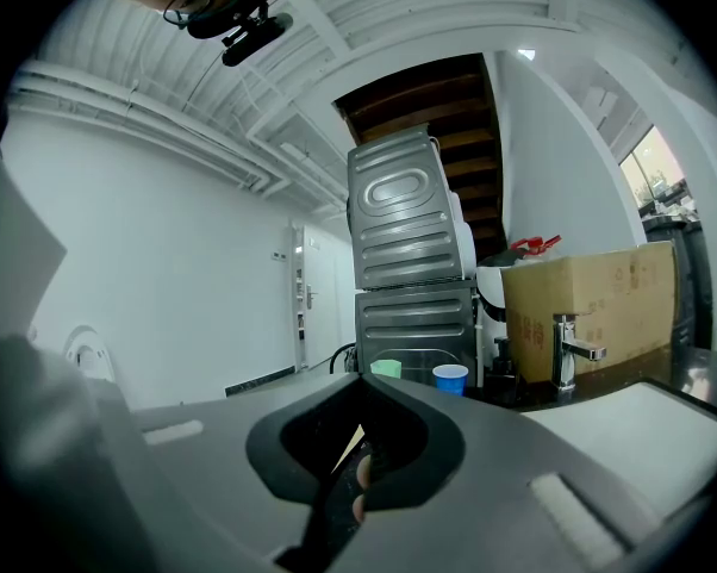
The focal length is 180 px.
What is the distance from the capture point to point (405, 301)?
72.5 cm

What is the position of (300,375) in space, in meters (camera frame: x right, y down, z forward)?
(-0.714, 1.095, 2.021)

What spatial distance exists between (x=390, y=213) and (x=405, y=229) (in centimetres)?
10.9

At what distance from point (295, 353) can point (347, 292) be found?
1499 mm

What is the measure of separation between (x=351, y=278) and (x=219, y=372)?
262.5 centimetres

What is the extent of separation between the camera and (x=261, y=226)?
1.936m

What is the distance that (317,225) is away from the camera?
110.21 inches

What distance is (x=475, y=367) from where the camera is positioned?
0.578 meters

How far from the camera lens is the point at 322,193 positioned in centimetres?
228.5

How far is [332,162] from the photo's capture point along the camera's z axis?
191.5cm

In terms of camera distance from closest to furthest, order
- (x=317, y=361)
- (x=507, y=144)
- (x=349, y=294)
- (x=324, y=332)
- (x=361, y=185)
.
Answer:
(x=361, y=185) < (x=507, y=144) < (x=317, y=361) < (x=324, y=332) < (x=349, y=294)

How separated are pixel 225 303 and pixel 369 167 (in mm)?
1689

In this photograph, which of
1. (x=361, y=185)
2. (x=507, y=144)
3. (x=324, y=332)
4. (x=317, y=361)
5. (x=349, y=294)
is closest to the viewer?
(x=361, y=185)

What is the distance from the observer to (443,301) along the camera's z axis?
0.652 meters

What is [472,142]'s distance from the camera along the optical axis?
1124 millimetres

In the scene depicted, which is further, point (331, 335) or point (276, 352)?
point (331, 335)

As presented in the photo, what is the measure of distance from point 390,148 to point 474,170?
109.4cm

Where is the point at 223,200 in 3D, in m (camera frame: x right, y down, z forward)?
(-1.404, -0.887, 1.515)

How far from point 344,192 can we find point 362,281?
188.5 centimetres

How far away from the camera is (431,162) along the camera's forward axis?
691 millimetres

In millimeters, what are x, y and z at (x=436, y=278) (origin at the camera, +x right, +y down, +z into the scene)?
(306, -33, 668)

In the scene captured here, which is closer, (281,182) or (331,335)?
(281,182)

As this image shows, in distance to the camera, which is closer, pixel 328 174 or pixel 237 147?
pixel 237 147
